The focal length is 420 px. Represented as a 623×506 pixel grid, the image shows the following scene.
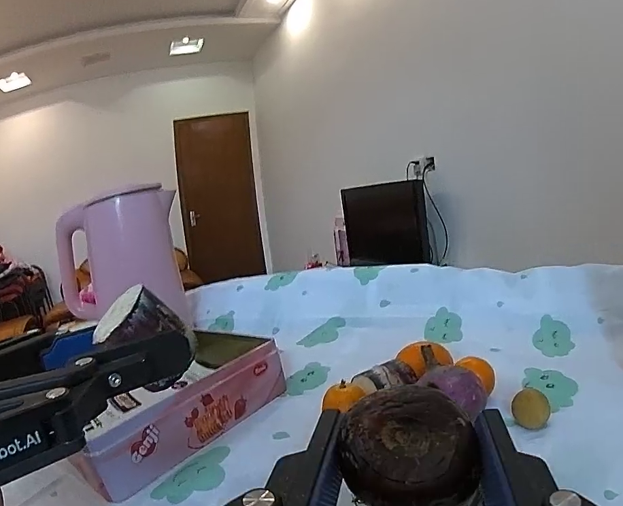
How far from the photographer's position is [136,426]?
0.820 ft

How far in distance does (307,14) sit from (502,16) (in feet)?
6.99

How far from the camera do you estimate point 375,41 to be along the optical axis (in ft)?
7.44

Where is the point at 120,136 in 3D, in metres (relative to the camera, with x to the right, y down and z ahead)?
(-2.143, -1.306, 4.142)

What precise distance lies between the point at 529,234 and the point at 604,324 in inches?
48.89

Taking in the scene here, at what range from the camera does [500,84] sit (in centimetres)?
148.1

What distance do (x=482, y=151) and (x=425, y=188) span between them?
404 mm

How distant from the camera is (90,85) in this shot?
13.038 ft

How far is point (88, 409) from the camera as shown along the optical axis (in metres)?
0.12

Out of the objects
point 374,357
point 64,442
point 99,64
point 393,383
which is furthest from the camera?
point 99,64

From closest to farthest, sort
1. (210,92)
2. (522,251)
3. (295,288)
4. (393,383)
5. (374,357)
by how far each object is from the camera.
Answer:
(393,383)
(374,357)
(295,288)
(522,251)
(210,92)

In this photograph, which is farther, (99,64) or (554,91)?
(99,64)

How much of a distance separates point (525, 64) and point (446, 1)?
61.1cm

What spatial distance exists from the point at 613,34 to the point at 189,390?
4.905ft

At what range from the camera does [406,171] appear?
7.092ft

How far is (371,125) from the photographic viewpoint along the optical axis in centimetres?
242.2

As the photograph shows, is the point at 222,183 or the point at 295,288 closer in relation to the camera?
the point at 295,288

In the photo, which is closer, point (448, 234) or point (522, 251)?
point (522, 251)

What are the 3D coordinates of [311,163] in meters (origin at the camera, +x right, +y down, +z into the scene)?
(-0.015, -0.708, 3.287)

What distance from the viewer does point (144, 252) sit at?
0.53 metres

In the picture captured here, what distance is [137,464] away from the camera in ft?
0.80

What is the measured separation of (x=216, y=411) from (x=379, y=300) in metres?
0.27

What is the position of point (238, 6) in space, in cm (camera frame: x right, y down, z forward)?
(-80.9, -231.6, 342.8)
